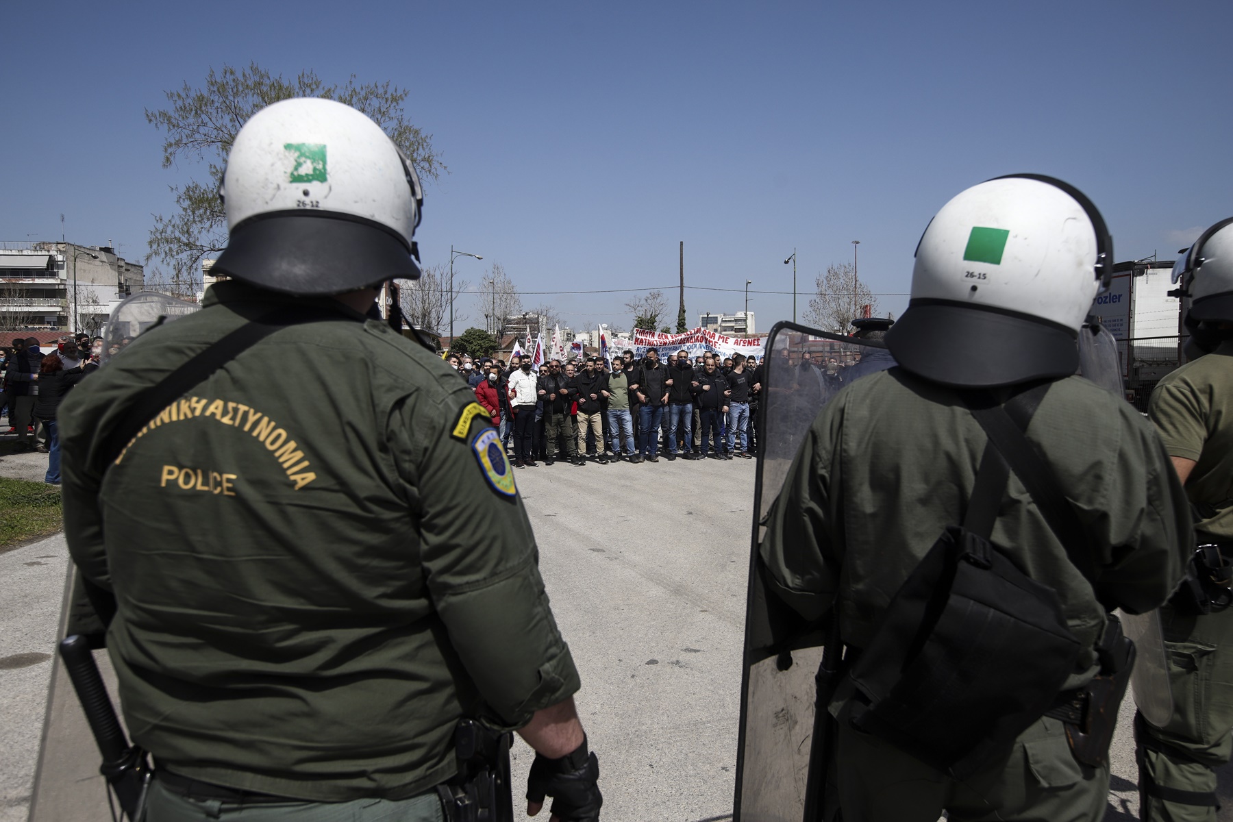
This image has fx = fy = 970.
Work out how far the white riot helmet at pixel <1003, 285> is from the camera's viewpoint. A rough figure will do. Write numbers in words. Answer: five feet
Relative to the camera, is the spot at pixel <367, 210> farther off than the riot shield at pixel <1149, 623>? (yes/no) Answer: no
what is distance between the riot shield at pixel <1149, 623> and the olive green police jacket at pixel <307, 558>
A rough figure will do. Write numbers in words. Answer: five feet
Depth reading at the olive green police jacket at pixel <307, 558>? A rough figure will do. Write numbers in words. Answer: four feet
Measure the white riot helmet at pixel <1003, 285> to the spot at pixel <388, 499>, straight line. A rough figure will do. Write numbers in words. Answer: three feet
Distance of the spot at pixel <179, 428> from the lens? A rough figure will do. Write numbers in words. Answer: four feet
